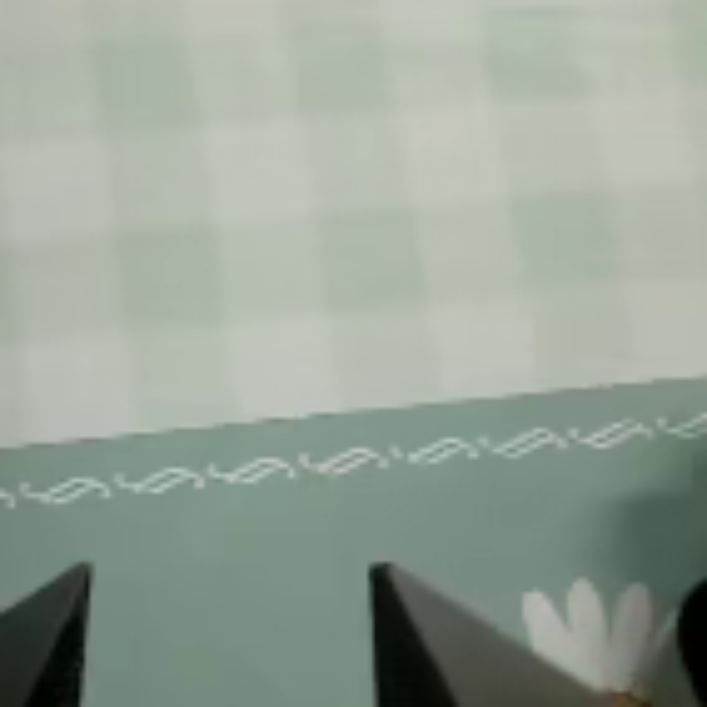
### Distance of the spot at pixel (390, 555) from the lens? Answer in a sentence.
The depth of the spot at pixel (390, 555) is 44 cm.

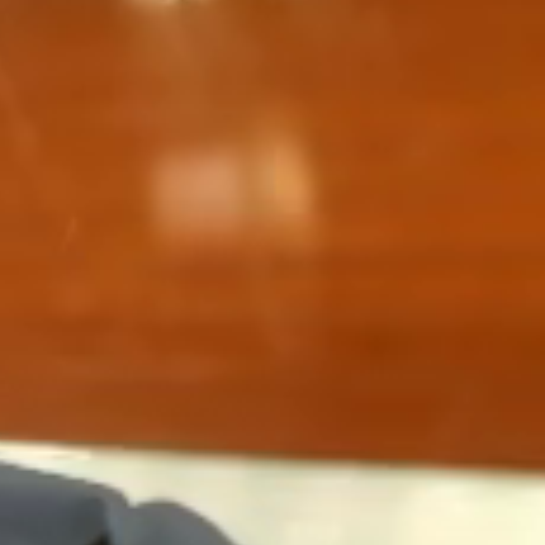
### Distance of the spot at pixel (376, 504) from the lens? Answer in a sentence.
The depth of the spot at pixel (376, 504) is 72 cm.

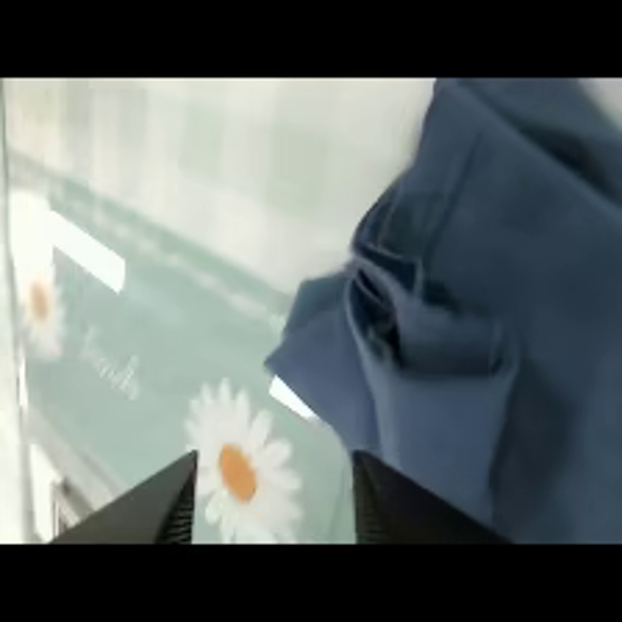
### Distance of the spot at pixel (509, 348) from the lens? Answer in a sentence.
The depth of the spot at pixel (509, 348) is 24 cm.

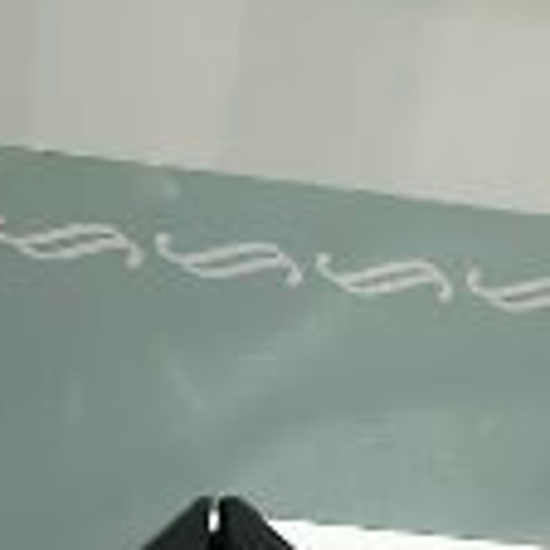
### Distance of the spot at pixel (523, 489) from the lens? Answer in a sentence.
The depth of the spot at pixel (523, 489) is 30 cm.

